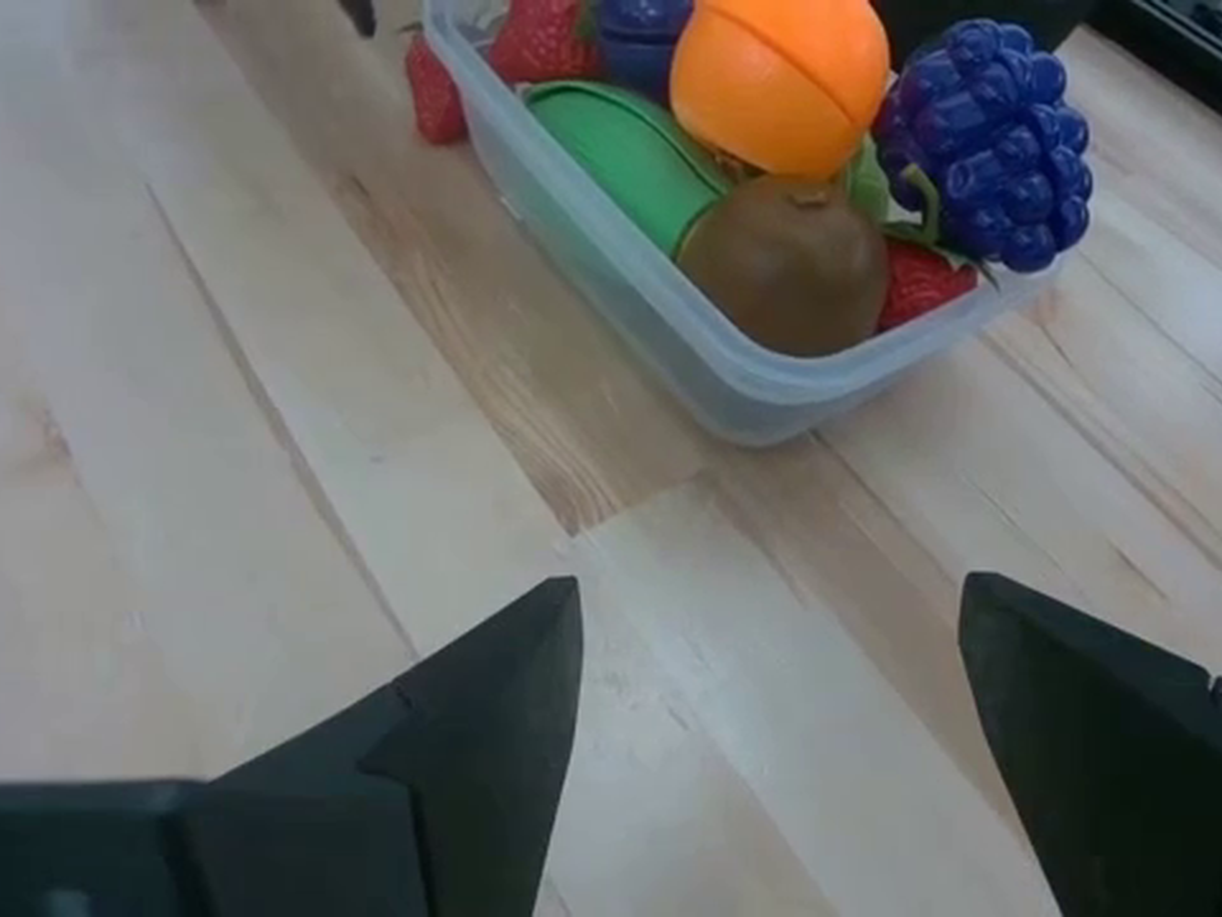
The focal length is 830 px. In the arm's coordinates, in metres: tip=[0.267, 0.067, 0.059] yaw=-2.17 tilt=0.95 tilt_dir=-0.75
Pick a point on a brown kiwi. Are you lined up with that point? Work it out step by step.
Brown kiwi: at (780, 255)
Going straight down, the gripper lands at: (662, 759)
Offset right in the picture ≈ 0.014 m
Offset up in the picture ≈ 0.095 m
Picture right, in the arm's axes = (cos(yaw), sin(yaw)) = (cos(-2.17), sin(-2.17)) = (-0.564, -0.826)
Picture up, in the arm's axes = (-sin(yaw), cos(yaw)) = (0.826, -0.564)
Move = offset right × picture right + offset up × picture up = 0.014 × (-0.564, -0.826) + 0.095 × (0.826, -0.564) = (0.071, -0.065) m
New position = tip + move = (0.267, 0.067) + (0.071, -0.065) = (0.338, 0.002) m
Length of the move = √(0.071² + (-0.065)²) = 0.096 m
Lined up (within 0.02 m)? 0.096 ≥ 0.02, so no
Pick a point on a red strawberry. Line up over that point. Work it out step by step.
Red strawberry: at (543, 52)
Going straight down, the gripper lands at: (662, 759)
Offset right in the picture ≈ -0.046 m
Offset up in the picture ≈ 0.185 m
Picture right, in the arm's axes = (cos(yaw), sin(yaw)) = (cos(-2.17), sin(-2.17)) = (-0.564, -0.826)
Picture up, in the arm's axes = (-sin(yaw), cos(yaw)) = (0.826, -0.564)
Move = offset right × picture right + offset up × picture up = -0.046 × (-0.564, -0.826) + 0.185 × (0.826, -0.564) = (0.179, -0.066) m
New position = tip + move = (0.267, 0.067) + (0.179, -0.066) = (0.446, 0.001) m
Length of the move = √(0.179² + (-0.066)²) = 0.191 m
Lined up before moving (within 0.02 m)? 0.191 ≥ 0.02, so no
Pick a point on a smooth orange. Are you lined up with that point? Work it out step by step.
Smooth orange: at (780, 67)
Going straight down, the gripper lands at: (662, 759)
Offset right in the picture ≈ 0.010 m
Offset up in the picture ≈ 0.133 m
Picture right, in the arm's axes = (cos(yaw), sin(yaw)) = (cos(-2.17), sin(-2.17)) = (-0.564, -0.826)
Picture up, in the arm's axes = (-sin(yaw), cos(yaw)) = (0.826, -0.564)
Move = offset right × picture right + offset up × picture up = 0.010 × (-0.564, -0.826) + 0.133 × (0.826, -0.564) = (0.104, -0.083) m
New position = tip + move = (0.267, 0.067) + (0.104, -0.083) = (0.371, -0.016) m
Length of the move = √(0.104² + (-0.083)²) = 0.133 m
Lined up (within 0.02 m)? 0.133 ≥ 0.02, so no
